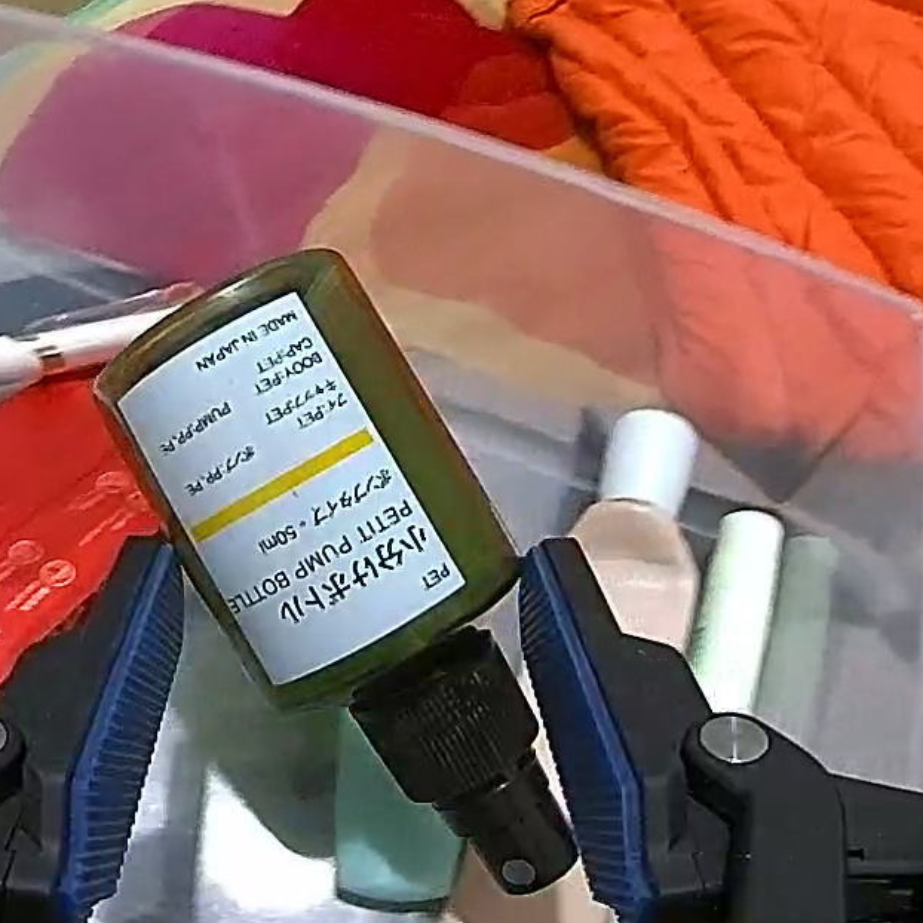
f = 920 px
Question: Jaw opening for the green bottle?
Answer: about 3.6 cm

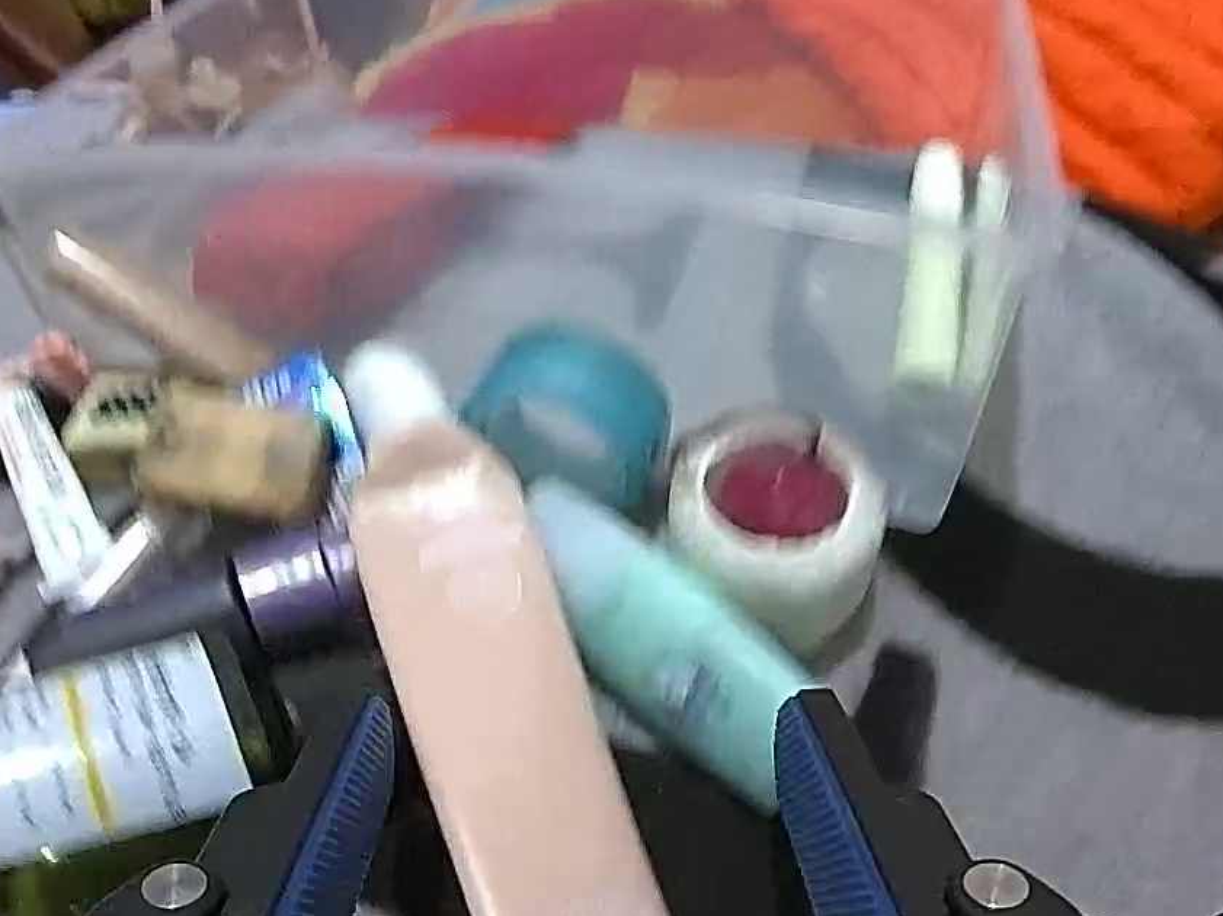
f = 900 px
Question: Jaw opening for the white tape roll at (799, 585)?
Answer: about 4.1 cm

